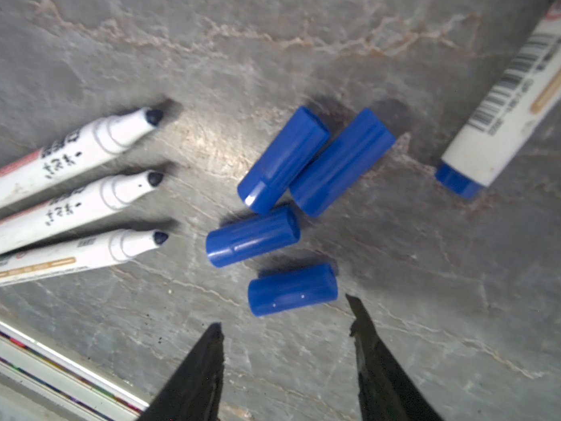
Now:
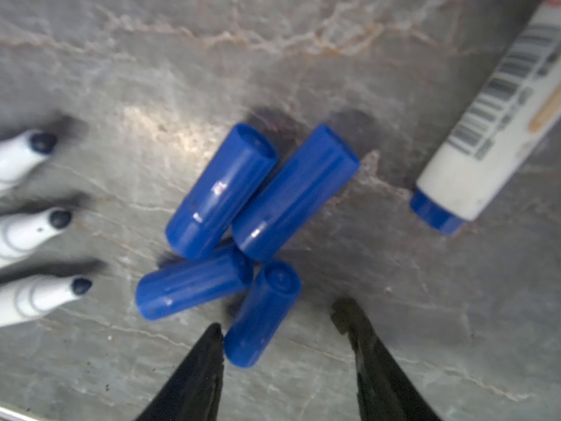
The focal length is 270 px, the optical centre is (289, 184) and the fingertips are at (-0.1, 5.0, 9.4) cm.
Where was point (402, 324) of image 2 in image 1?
[425, 292]
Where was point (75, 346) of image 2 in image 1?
[140, 298]
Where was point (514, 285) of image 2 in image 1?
[527, 258]
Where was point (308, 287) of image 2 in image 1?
[344, 252]
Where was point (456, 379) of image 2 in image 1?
[474, 352]
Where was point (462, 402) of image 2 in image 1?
[480, 376]
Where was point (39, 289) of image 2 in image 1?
[127, 238]
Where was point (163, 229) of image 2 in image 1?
[232, 191]
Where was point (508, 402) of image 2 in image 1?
[524, 380]
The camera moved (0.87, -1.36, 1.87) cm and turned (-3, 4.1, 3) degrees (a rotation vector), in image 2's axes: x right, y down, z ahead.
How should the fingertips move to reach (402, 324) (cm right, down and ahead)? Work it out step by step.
Same point in image 1: (425, 292)
Lens distortion: small
Without the rotation = (425, 292) rotated by (3, -4.1, -3) degrees = (404, 266)
Parallax in y = 266 - 324 = -58 px
Pixels from centre = 266 - 184 = 82 px
Depth = (focal length · move down - pixels from centre · move ahead) / parallax = (270 · (-1.36) - 82 · 1.87) / (-58) = (-367.2 - 153.34) / (-58) = -520.54 / (-58) = 9.0 cm
Right of the camera ≈ 3.8 cm
Down from the camera ≈ 4.4 cm
From the fingertips = (right, down, depth) - fingertips = (3.8, 4.4, 9.0) - (-0.1, 5.0, 9.4) = (3.9, -0.6, -0.4) cm
Would the fingertips close on that exact spot? maybe
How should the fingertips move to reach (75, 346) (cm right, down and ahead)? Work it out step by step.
Same point in image 1: (140, 298)
Lens distortion: small
Without the rotation = (140, 298) rotated by (3, -4.1, -3) degrees = (123, 294)
Parallax in y = 294 - 346 = -52 px
Pixels from centre = 294 - 184 = 110 px
Depth = (focal length · move down - pixels from centre · move ahead) / parallax = (270 · (-1.36) - 110 · 1.87) / (-52) = (-367.2 - 205.7) / (-52) = -572.9 / (-52) = 11.0 cm
Right of the camera ≈ -8.7 cm
Down from the camera ≈ 6.2 cm
From the fingertips = (right, down, depth) - fingertips = (-8.7, 6.2, 11.0) - (-0.1, 5.0, 9.4) = (-8.6, 1.2, 1.6) cm
Would the fingertips close on that exact spot? no
